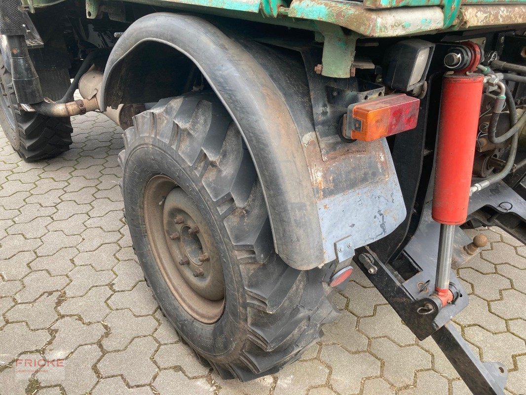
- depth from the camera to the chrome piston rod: 5.5 ft
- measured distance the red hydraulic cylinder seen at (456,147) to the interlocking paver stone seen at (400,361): 3.0 ft
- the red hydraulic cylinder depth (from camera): 5.1 ft
